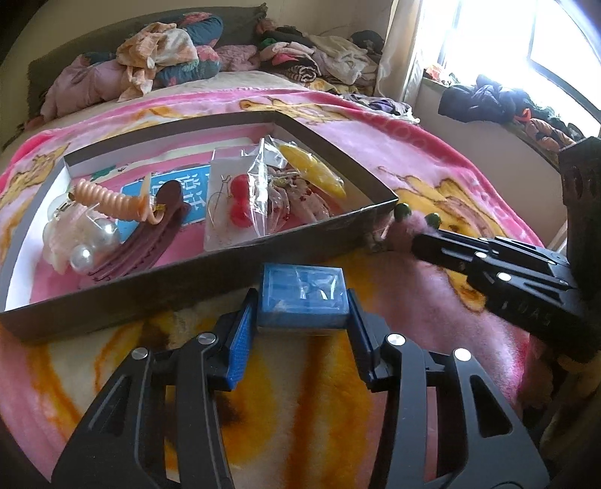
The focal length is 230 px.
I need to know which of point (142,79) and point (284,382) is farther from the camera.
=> point (142,79)
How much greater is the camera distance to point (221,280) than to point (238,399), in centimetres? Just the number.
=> 2.5
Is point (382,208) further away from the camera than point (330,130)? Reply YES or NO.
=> NO.
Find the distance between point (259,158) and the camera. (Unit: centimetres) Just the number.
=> 15.3
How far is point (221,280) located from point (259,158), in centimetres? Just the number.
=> 8.8
